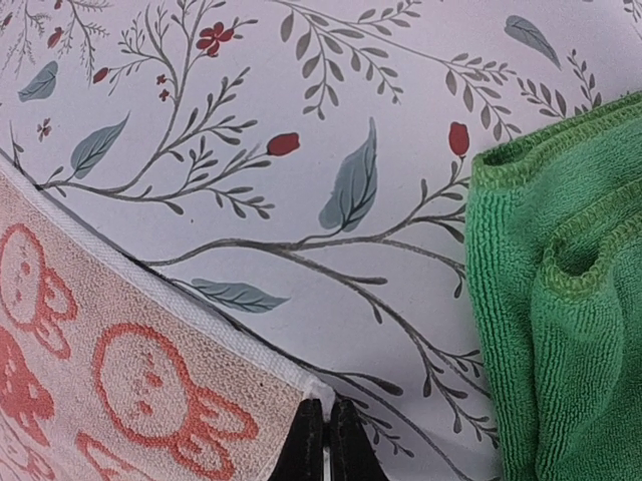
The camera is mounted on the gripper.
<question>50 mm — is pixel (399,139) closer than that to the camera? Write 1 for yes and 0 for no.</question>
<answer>0</answer>
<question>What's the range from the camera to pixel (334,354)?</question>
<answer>Roughly 95 mm.</answer>
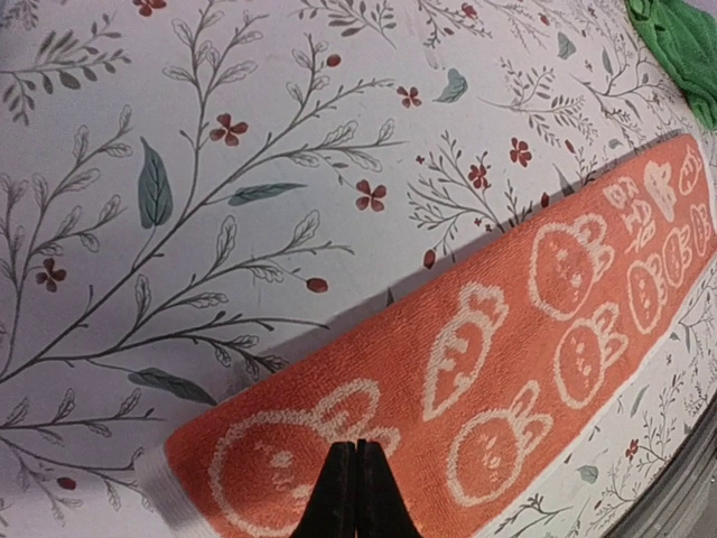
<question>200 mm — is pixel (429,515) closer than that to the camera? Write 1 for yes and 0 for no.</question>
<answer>1</answer>
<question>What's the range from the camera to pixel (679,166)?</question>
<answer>Roughly 251 mm.</answer>
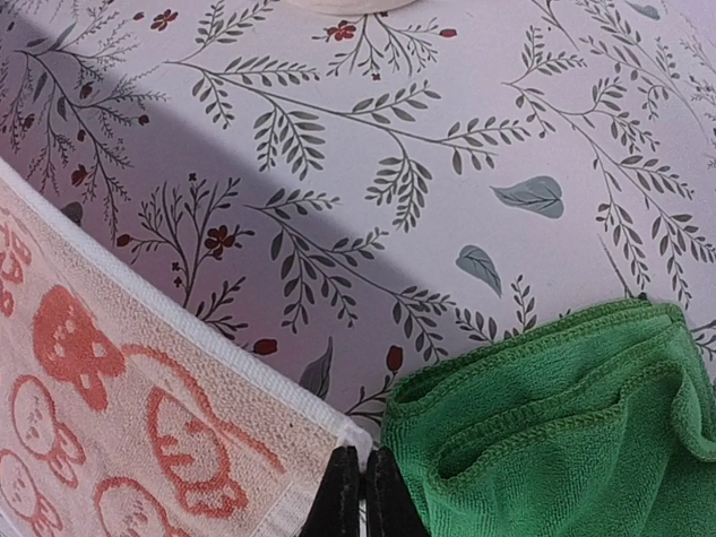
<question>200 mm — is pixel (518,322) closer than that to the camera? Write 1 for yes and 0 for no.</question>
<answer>1</answer>
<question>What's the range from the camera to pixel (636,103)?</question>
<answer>Roughly 148 mm.</answer>
